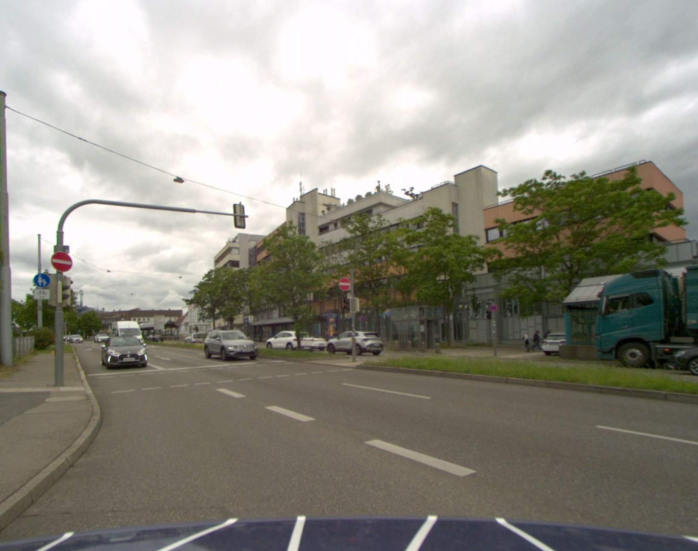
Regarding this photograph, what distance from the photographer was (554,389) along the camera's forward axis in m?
9.22

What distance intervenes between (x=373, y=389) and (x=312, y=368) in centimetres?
541

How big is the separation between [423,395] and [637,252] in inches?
1081

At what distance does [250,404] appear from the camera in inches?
324

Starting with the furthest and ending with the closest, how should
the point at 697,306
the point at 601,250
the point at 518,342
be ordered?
the point at 518,342
the point at 601,250
the point at 697,306

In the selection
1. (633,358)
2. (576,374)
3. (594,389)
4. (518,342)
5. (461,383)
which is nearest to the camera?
(594,389)

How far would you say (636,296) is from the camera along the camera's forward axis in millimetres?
17021

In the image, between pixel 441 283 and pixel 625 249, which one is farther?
pixel 441 283

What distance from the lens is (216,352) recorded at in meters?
20.4

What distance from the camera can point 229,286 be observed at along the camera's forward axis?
211ft

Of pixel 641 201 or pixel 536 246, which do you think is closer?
pixel 641 201

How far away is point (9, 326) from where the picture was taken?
46.3 ft

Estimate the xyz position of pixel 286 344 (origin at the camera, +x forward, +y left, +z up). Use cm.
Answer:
(2612, 444, -475)

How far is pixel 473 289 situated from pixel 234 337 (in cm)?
2543

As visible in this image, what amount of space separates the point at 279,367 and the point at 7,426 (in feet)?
36.9

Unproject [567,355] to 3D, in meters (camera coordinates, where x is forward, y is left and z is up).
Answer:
(21.43, -11.19, -4.29)

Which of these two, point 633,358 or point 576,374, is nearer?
point 576,374

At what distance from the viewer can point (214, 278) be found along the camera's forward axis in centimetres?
6265

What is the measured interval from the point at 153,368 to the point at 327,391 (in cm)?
1067

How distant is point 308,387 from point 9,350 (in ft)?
43.2

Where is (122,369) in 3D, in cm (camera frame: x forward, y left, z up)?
(1618, 1041, -427)

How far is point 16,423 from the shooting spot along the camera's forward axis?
5839mm

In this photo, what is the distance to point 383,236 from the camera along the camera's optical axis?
37.4 meters
